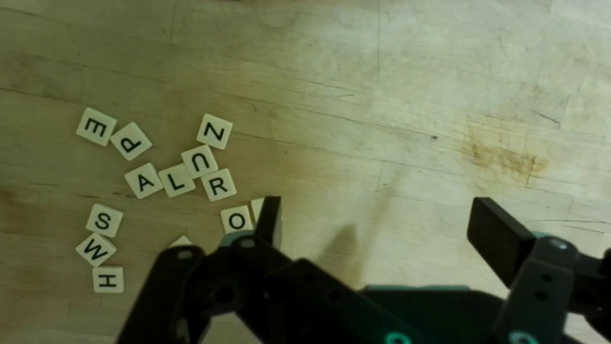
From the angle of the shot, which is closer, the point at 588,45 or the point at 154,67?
the point at 154,67

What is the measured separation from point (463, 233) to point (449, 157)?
0.06 meters

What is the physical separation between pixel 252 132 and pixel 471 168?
0.513 ft

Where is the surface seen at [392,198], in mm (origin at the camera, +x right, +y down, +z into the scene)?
(61, 18, 250)

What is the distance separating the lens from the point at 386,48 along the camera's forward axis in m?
0.23

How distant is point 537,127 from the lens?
24.8 cm

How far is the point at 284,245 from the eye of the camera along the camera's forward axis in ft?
0.82

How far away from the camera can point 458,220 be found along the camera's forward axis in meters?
0.26

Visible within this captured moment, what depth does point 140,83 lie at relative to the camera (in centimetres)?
22.0

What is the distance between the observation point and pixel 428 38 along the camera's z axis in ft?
0.75

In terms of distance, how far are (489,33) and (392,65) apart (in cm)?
6.8

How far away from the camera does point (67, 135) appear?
223 millimetres

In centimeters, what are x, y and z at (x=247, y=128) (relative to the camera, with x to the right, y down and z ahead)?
(-4.0, -3.0, 23.1)

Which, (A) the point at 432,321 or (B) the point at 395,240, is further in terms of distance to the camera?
(B) the point at 395,240

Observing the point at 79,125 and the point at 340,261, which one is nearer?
the point at 79,125

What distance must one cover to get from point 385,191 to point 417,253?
5.6 cm

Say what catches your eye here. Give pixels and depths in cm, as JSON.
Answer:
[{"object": "letter tiles", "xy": [176, 180], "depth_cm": 23.0}]

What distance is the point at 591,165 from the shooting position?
25.8 centimetres
